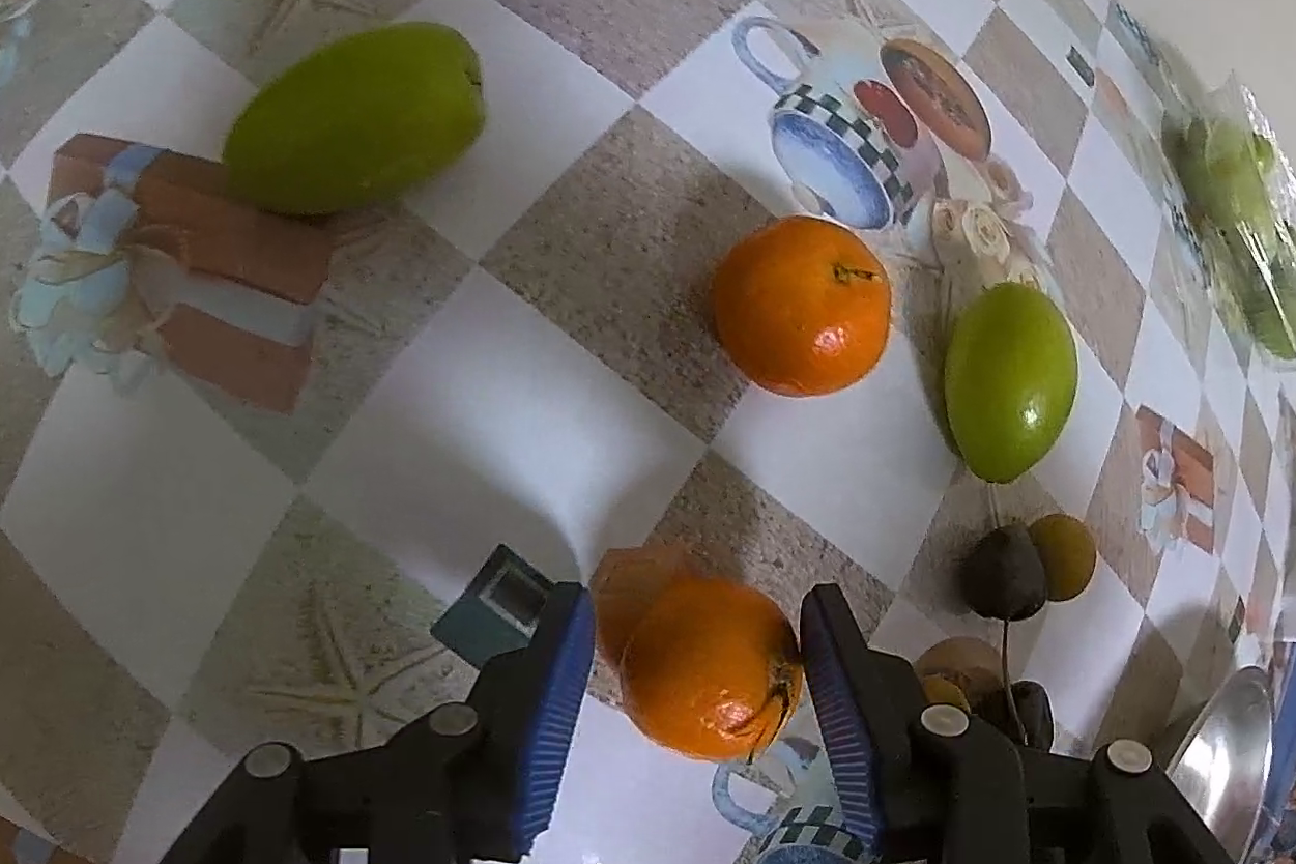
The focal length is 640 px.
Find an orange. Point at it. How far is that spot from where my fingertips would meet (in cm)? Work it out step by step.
Where the fingertips would meet: at (689, 597), depth ≈ 13.1 cm
Orange: at (803, 298), depth ≈ 12.1 cm
Ahead = object depth − fingertip depth = 12.1 − 13.1 = -1.0 cm
Right of the fingertips ≈ 2.2 cm
Down from the fingertips ≈ -6.1 cm
Straight-line distance = √(ahead² + right² + down²) = √((-1.0)² + 2.2² + (-6.1)²) = 6.6 cm
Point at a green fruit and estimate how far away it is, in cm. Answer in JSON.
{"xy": [377, 111], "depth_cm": 9.5}
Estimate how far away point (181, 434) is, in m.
0.100
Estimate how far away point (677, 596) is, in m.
0.117
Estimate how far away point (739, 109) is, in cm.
15.7
